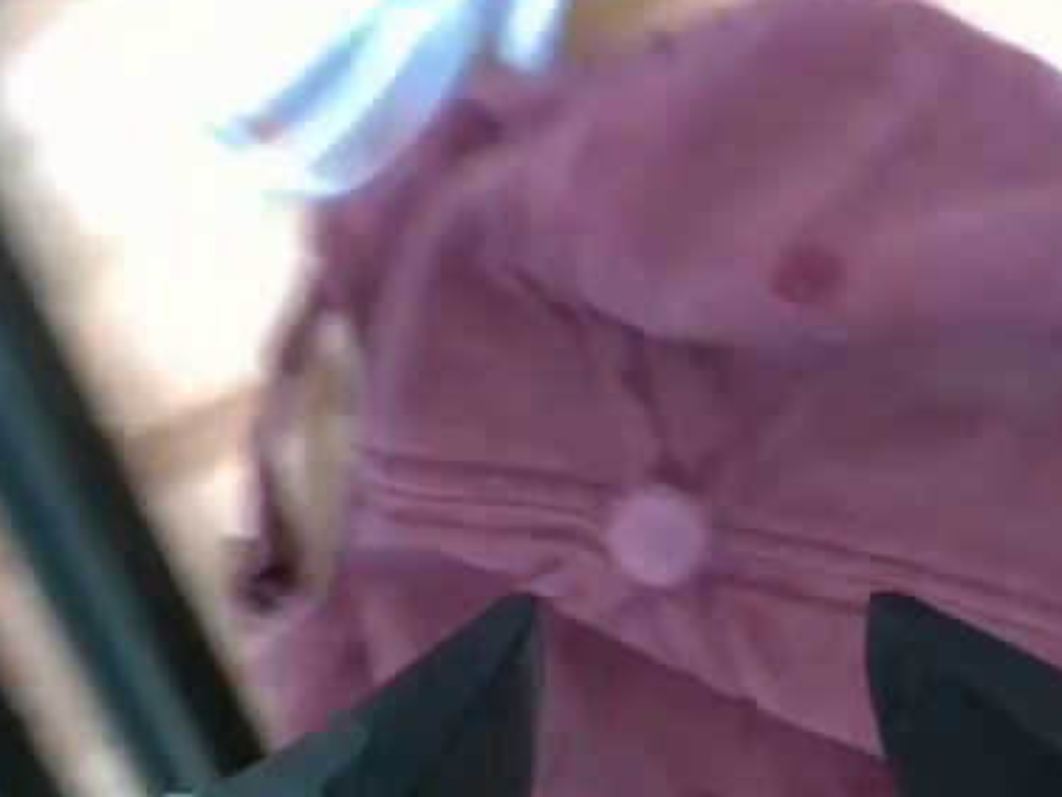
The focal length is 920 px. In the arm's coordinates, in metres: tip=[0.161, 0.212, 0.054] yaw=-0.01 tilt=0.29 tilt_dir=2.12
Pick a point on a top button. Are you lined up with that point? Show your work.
Top button: at (656, 515)
Spot straight below the gripper: (731, 573)
Offset right in the image ≈ -0.012 m
Offset up in the image ≈ 0.010 m
Image right, in the arm's axes = (cos(yaw), sin(yaw)) = (cos(-0.01), sin(-0.01)) = (1.000, -0.010)
Image up, in the arm's axes = (-sin(yaw), cos(yaw)) = (0.010, 1.000)
Move = offset right × image right + offset up × image up = -0.012 × (1.000, -0.010) + 0.010 × (0.010, 1.000) = (-0.012, 0.010) m
New position = tip + move = (0.161, 0.212) + (-0.012, 0.010) = (0.149, 0.222) m
Distance to move = √((-0.012)² + 0.010²) = 0.016 m
Lined up (within 0.02 m)? 0.016 < 0.02, so yes
